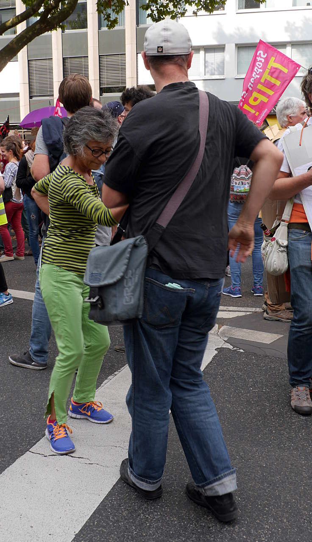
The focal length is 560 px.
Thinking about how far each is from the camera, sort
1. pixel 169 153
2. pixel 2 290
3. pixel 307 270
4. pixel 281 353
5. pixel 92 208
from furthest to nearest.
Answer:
pixel 2 290 → pixel 281 353 → pixel 307 270 → pixel 92 208 → pixel 169 153

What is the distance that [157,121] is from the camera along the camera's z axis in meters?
2.15

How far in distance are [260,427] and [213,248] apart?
1.51m

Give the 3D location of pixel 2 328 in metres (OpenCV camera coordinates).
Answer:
(-1.50, 0.56, 5.46)

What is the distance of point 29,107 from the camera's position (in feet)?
100

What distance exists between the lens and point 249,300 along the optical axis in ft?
22.1

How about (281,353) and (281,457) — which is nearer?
(281,457)

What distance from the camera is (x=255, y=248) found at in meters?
7.18

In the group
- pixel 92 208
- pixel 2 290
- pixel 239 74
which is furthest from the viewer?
pixel 239 74

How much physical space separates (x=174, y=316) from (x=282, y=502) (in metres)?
1.07

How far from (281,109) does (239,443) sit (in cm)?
317

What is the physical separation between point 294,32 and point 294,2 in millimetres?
1642

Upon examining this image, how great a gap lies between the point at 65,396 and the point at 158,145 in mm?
1530

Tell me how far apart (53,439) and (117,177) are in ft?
5.15

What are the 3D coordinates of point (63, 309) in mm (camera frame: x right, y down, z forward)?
(-505, 210, 3049)

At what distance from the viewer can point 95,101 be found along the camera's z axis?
15.5 ft

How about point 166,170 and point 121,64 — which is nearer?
point 166,170

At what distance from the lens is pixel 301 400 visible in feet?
11.7

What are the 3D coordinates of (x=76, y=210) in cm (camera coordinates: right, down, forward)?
(-43, -33, 303)

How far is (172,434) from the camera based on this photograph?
326cm

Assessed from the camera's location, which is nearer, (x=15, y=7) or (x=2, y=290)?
(x=2, y=290)

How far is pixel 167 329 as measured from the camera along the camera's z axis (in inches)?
91.3

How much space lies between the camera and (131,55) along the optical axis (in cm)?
2844
